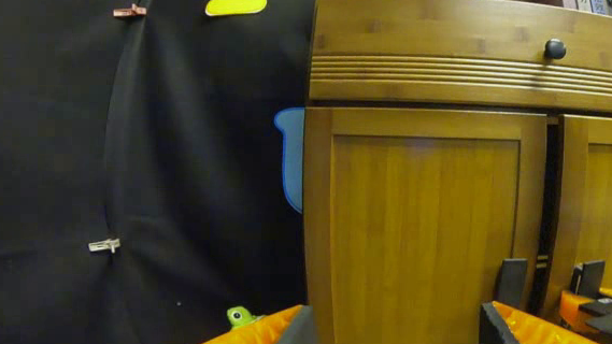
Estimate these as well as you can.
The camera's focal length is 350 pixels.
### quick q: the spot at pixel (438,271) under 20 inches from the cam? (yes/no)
Yes.

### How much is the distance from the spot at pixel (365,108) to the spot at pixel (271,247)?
25.1 inches.

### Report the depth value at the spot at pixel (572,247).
12.0 inches.

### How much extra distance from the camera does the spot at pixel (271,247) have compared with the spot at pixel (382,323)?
20.0 inches.

